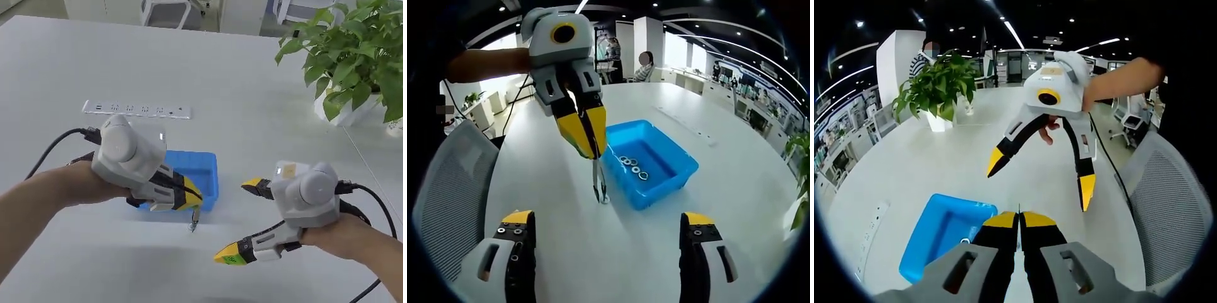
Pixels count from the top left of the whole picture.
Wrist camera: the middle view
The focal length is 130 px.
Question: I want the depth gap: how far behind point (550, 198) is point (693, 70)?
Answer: Around 3402 millimetres

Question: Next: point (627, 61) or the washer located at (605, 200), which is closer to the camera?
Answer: The washer located at (605, 200)

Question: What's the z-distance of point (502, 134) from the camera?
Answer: Around 1865 millimetres

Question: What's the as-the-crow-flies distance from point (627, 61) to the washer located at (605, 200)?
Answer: Around 4545 millimetres

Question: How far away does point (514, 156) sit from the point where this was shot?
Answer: Around 283 millimetres

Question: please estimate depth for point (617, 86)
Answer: Around 777 millimetres

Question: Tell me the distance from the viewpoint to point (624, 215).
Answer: Around 181 millimetres

